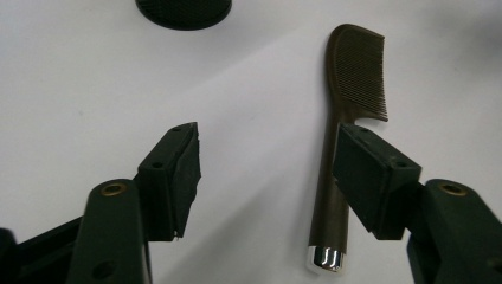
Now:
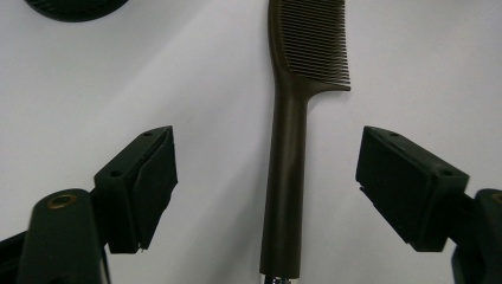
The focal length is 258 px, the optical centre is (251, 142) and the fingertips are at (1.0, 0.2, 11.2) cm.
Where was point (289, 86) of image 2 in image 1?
[340, 106]
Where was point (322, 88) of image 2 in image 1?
[364, 114]
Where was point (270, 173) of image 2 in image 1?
[322, 170]
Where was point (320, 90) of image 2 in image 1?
[363, 115]
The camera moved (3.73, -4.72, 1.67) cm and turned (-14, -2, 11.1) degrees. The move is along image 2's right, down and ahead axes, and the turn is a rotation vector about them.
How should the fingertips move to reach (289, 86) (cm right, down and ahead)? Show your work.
Match in image 1: (340, 106)
Lens distortion: small
Corrected for the turn = (340, 106) rotated by (14, 2, -11.1) degrees = (342, 18)
Shift in y = 18 - 86 = -68 px
Pixels from centre = 18 - 142 = -124 px
Depth = (focal length × move down - pixels from centre × move ahead) / shift = (258 × (-4.72) - (-124) × 1.67) / (-68) = (-1217.76 - (-207.08)) / (-68) = -1010.68 / (-68) = 14.9 cm
Right of the camera = (x - centre x) × depth / focal length = (289 - 251) × 14.9 / 258 = 2.2 cm
Down from the camera = (y - centre y) × depth / focal length = (86 - 142) × 14.9 / 258 = -3.2 cm
From the fingertips = (right, down, depth) - fingertips = (2.2, -3.2, 14.9) - (1.0, 0.2, 11.2) = (1.2, -3.4, 3.7) cm
Between the fingers? no
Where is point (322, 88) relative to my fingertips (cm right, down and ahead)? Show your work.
Match in image 1: (364, 114)
Lens distortion: small
Corrected for the turn = (364, 114) rotated by (14, 2, -11.1) degrees = (369, 22)
Shift in y = 22 - 88 = -66 px
Pixels from centre = 22 - 142 = -120 px
Depth = (focal length × move down - pixels from centre × move ahead) / shift = (258 × (-4.72) - (-120) × 1.67) / (-66) = (-1217.76 - (-200.4)) / (-66) = -1017.36 / (-66) = 15.4 cm
Right of the camera = (x - centre x) × depth / focal length = (322 - 251) × 15.4 / 258 = 4.2 cm
Down from the camera = (y - centre y) × depth / focal length = (88 - 142) × 15.4 / 258 = -3.2 cm
From the fingertips = (right, down, depth) - fingertips = (4.2, -3.2, 15.4) - (1.0, 0.2, 11.2) = (3.2, -3.4, 4.2) cm
Between the fingers? no
